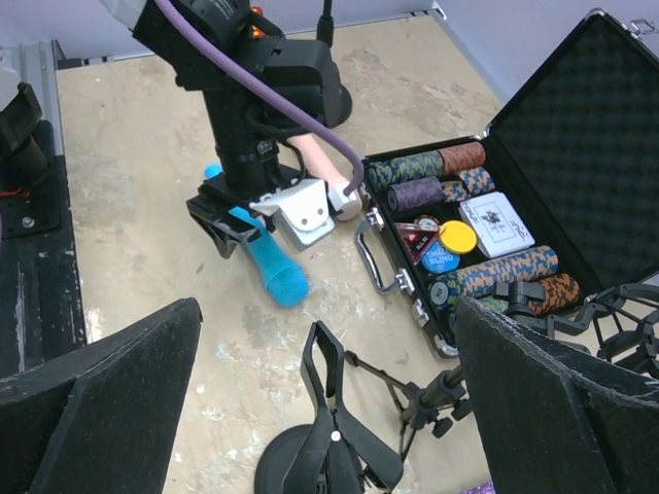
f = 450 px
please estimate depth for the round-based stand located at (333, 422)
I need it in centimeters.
18.9cm
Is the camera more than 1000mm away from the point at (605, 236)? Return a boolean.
false
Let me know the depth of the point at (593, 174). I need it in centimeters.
55.6cm
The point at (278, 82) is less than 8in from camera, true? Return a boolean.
false
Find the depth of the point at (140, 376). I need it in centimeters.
10.2cm
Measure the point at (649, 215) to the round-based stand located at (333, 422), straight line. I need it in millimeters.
492mm
